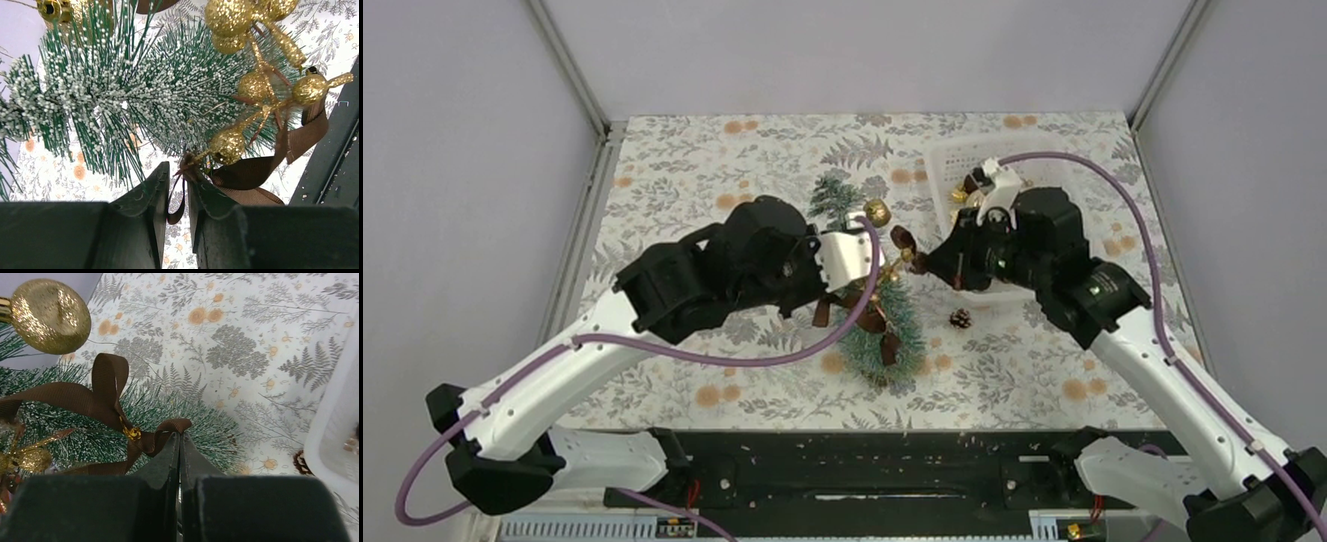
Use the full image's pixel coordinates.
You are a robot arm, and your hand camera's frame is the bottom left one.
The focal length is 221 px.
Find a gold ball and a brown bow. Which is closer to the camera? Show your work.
Gold ball: pixel (51, 315), depth ≈ 10.6 cm
Brown bow: pixel (113, 399), depth ≈ 16.3 cm
Depths: 10.6 < 16.3
Closer to the camera: gold ball
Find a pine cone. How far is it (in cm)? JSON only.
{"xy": [300, 464], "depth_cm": 30.5}
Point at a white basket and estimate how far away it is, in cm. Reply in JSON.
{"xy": [337, 442], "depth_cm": 30.8}
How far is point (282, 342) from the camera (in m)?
0.373
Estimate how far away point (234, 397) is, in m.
0.397
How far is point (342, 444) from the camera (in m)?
0.308
